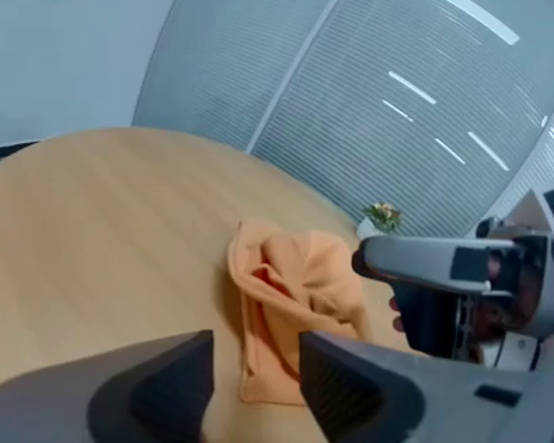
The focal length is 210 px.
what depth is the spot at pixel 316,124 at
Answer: 938 millimetres
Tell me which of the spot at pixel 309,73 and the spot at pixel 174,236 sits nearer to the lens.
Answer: the spot at pixel 174,236
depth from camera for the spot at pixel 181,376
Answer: 65 millimetres
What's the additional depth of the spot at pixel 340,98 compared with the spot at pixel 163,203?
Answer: 569 millimetres
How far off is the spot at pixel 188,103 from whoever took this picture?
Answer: 1140 millimetres
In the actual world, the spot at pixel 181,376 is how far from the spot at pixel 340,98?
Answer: 1056 millimetres
